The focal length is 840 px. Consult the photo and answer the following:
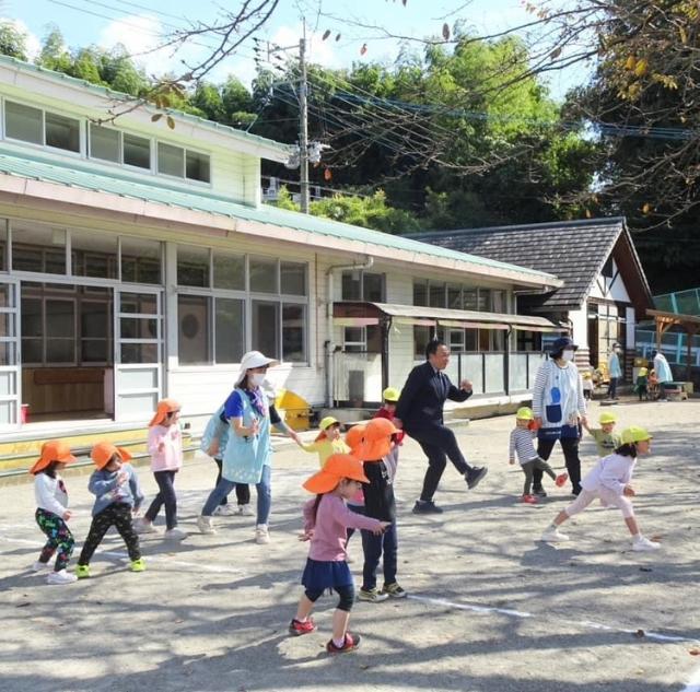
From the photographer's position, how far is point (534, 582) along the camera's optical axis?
612 centimetres

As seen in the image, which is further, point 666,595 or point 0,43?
point 0,43

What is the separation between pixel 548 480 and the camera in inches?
429

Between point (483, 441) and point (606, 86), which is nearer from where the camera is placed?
point (606, 86)

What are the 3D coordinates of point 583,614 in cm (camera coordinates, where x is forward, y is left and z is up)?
(535, -148, -171)

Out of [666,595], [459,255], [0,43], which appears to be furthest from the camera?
[0,43]

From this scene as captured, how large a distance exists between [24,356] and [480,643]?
1358cm

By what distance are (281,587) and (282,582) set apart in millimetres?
145

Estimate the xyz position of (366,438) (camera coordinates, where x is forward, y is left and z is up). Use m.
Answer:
(5.51, -0.11, -0.61)

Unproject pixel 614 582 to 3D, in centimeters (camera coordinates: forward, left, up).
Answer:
(609, -191, -171)

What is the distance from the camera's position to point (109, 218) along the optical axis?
12.2 m

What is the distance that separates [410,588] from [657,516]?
3587 millimetres

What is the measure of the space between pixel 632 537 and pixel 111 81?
3488cm

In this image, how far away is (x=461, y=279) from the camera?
73.9 feet

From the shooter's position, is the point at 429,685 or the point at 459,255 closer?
the point at 429,685

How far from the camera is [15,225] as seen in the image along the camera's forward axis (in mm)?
11977

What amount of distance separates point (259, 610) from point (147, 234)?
30.8ft

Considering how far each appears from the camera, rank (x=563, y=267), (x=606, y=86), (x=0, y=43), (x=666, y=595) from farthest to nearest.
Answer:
(x=0, y=43)
(x=563, y=267)
(x=606, y=86)
(x=666, y=595)

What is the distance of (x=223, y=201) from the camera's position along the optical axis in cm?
1781

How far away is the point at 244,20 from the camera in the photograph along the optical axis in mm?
5750

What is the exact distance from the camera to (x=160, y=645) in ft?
16.1

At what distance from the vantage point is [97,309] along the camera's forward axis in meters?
17.8

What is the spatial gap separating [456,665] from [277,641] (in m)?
1.09
